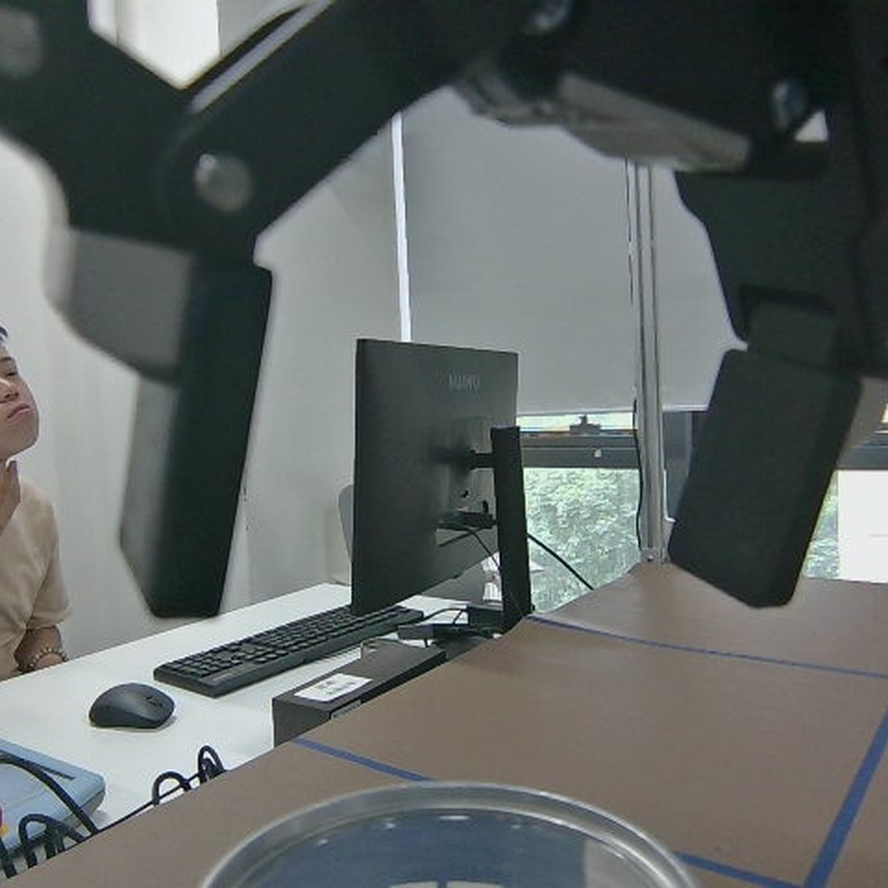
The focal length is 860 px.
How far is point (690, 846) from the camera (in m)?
0.522
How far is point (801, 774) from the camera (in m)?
0.609
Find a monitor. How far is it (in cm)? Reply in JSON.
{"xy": [439, 470], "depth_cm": 112.5}
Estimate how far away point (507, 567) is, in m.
1.151
